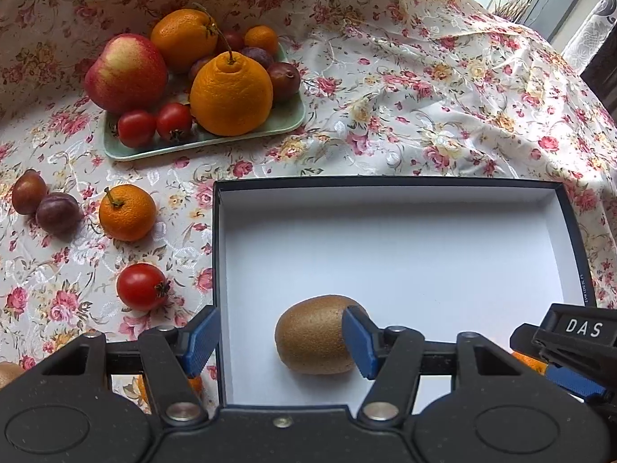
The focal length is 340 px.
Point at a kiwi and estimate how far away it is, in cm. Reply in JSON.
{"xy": [308, 331], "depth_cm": 18.2}
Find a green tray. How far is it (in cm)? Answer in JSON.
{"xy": [286, 117], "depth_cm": 29.0}
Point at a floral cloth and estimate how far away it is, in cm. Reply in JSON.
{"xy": [416, 82], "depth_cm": 31.5}
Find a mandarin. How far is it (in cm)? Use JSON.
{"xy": [127, 210], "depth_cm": 21.6}
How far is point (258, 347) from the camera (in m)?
0.215
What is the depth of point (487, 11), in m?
0.391
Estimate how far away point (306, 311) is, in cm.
18.9
